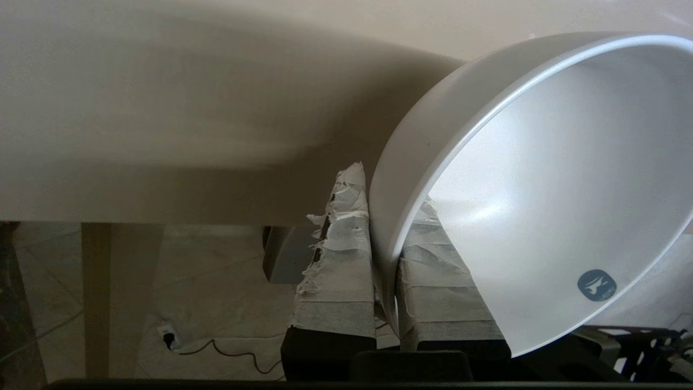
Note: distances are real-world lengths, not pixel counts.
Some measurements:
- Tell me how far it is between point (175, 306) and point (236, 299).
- Looks like 0.22 metres.
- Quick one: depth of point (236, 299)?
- Somewhere near 1.41 metres.
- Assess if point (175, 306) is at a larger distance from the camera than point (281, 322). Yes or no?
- No.
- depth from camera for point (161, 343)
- Roughly 1.39 metres from the viewpoint.
